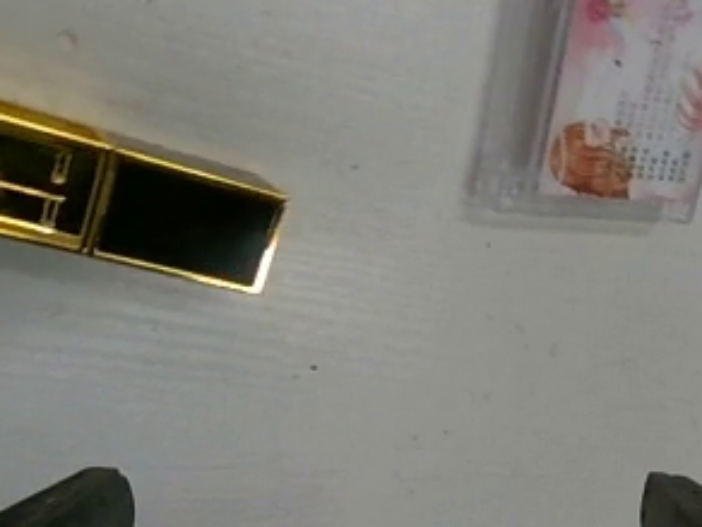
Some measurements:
**Report the point-to-point distance between the surface at x=183, y=258 and the surface at x=316, y=268. Measure in cm. Answer in a sentence.**
The real-world distance between the surface at x=183, y=258 and the surface at x=316, y=268 is approximately 4.5 centimetres.

**Would the surface at x=691, y=345 be more than 40 centimetres from the camera in this shot? Reply YES or NO.**
NO

**The surface at x=304, y=191 — depth (cm)? Answer in a sentence.**
The camera depth at the surface at x=304, y=191 is 22.8 centimetres.

**i need the depth for the surface at x=99, y=304
Measure in cm. Answer in a sentence.**
From the viewpoint of this photo, the surface at x=99, y=304 is 21.8 centimetres away.

**Let me know the depth of the surface at x=183, y=258. Measure in cm. Answer in a sentence.**
Relative to the camera, the surface at x=183, y=258 sits at a depth of 19.8 centimetres.

**The surface at x=450, y=49 is how far from the camera (cm)? Answer in a sentence.**
The z-distance from the camera to the surface at x=450, y=49 is 23.1 centimetres.

**Need depth of the surface at x=316, y=268 from the camera. Measure in cm. Answer in a sentence.**
The image puts the surface at x=316, y=268 at a depth of 23.5 centimetres.

